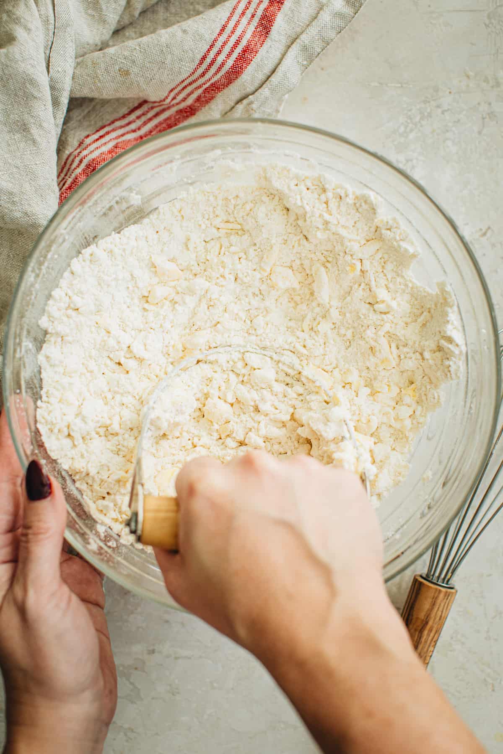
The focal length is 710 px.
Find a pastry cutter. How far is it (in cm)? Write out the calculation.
Pixel: (166, 508)
Edges: (130, 531), (288, 352)
Size in pixels = √((288 - 130)² + (531 - 352)²) = 239 px
True size ≈ 10.7 cm
Distance = focal length · true size / size in pixels = 710 · 10.7 / 239 = 31.8 cm
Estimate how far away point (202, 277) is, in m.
0.428
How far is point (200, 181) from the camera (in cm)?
44.9
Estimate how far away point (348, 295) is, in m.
0.420
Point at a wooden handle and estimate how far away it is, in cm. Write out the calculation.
Pixel: (427, 614)
Edges: (424, 664), (430, 581)
Size in pixels = √((430 - 424)² + (664 - 581)²) = 83 px
True size ≈ 5.3 cm
Distance = focal length · true size / size in pixels = 710 · 5.3 / 83 = 45.3 cm
